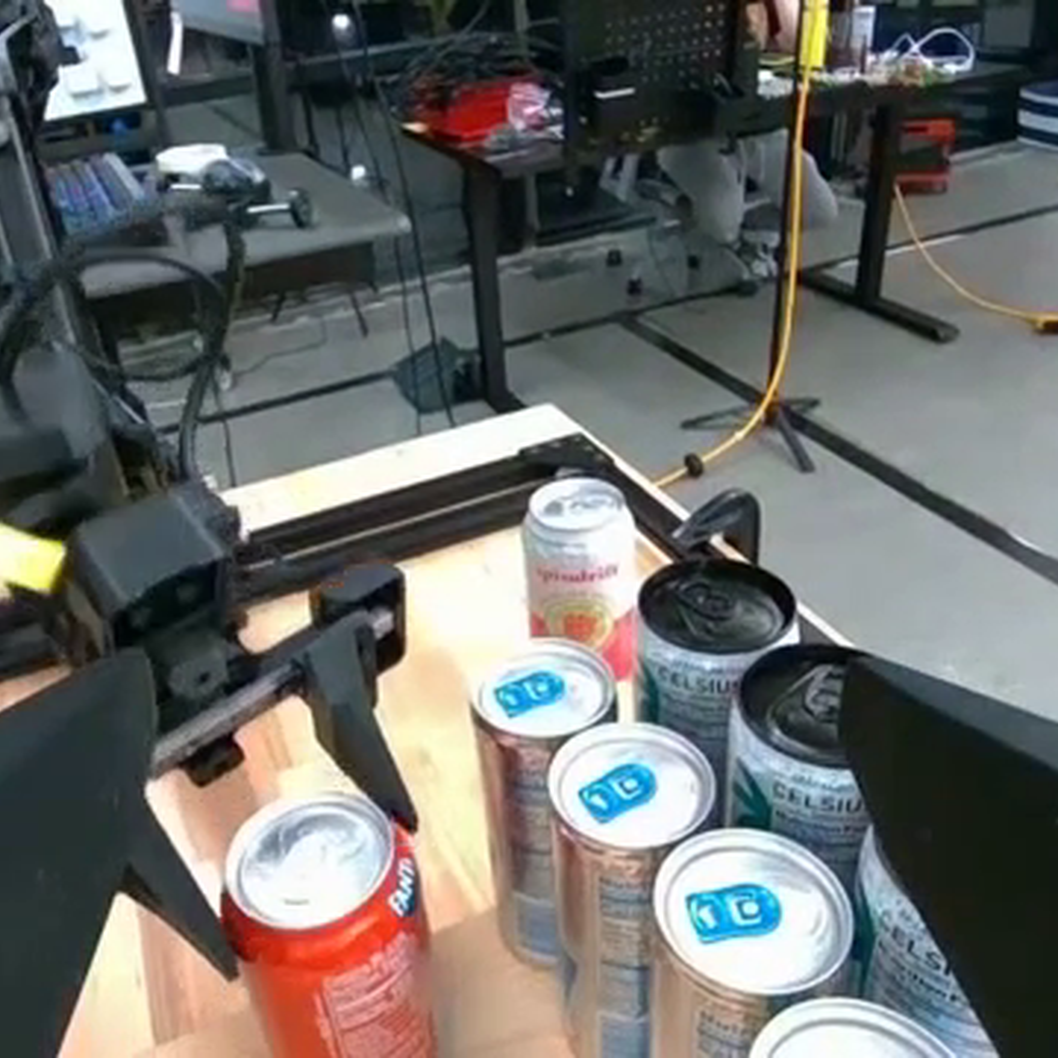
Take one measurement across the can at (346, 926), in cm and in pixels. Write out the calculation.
True size ≈ 6.1 cm
Edge pixels: (231, 934), (425, 922)
Apparent size = √((425 − 231)² + (934 − 922)²) = 194 px
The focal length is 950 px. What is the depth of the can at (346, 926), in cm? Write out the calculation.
Depth = focal length × true size ÷ apparent size = 950 × 6.1 ÷ 194 = 29.9 cm
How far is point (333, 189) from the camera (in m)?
1.18
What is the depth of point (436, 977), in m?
0.40
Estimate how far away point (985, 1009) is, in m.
0.08
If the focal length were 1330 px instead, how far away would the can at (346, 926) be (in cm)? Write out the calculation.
Depth = focal length × true size ÷ apparent size = 1330 × 6.1 ÷ 194 = 41.8 cm
